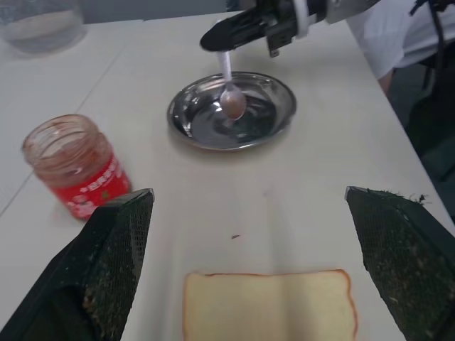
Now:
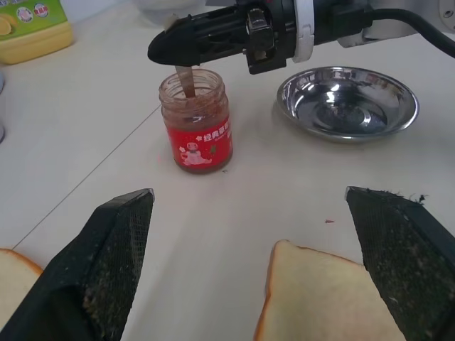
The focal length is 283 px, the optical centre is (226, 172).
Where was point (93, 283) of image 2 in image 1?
on the gripper
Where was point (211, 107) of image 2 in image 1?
[86, 156]
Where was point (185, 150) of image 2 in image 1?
[75, 204]
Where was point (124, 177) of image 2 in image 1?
[16, 247]
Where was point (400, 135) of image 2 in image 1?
[289, 130]
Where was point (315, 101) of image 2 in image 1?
[206, 115]
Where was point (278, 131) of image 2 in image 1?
[176, 153]
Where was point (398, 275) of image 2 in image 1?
on the gripper
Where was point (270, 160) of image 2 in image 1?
[172, 186]
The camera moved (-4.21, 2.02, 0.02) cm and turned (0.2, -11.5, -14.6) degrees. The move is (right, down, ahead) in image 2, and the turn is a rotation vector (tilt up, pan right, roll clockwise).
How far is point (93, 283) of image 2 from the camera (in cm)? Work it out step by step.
Same point in image 1: it moves with the camera, so can't triangulate
Depth by eye ≈ 5.8 cm
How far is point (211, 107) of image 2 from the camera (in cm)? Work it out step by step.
Same point in image 1: (86, 156)
Lens distortion: small
With the camera's turn undone = (86, 156) rotated by (-0.2, 11.5, 14.6) degrees = (158, 133)
Parallax in x = 158 - 211 = -53 px
Pixels from centre = 158 - 226 = -68 px
Depth = (focal length × move right - pixels from centre × move ahead) / parallax = (283 × (-4.21) - (-68) × 0.02) / (-53) = (-1191.43 - (-1.36)) / (-53) = -1190.07 / (-53) = 22.5 cm
